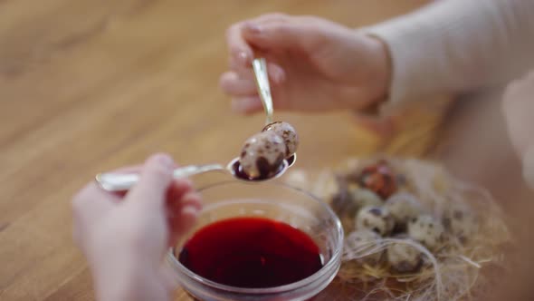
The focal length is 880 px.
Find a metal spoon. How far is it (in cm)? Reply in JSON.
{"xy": [182, 172], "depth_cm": 54.1}
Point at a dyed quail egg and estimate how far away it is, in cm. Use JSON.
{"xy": [262, 155], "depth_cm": 56.0}
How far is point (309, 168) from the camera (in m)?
0.754
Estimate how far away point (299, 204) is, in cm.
65.6
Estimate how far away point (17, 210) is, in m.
0.670
